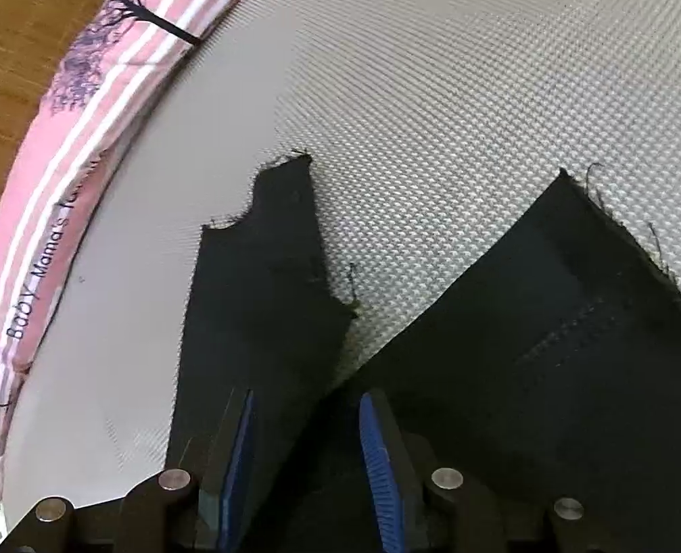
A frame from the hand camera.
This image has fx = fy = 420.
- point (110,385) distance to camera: 270 mm.
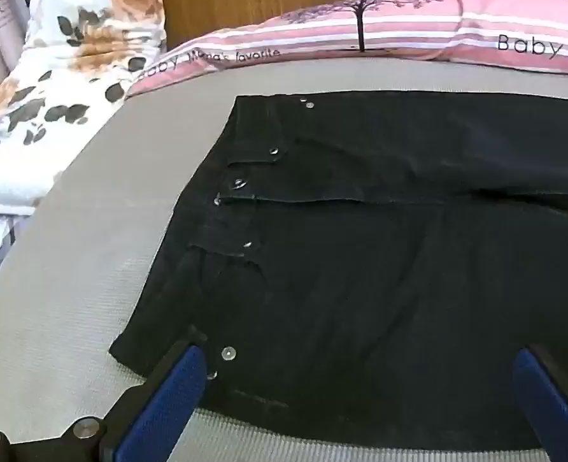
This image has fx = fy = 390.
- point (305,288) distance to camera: 283 mm.
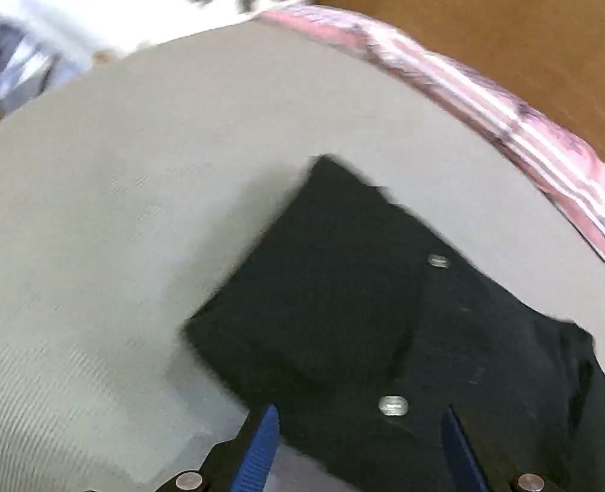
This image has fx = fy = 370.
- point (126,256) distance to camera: 209 mm.
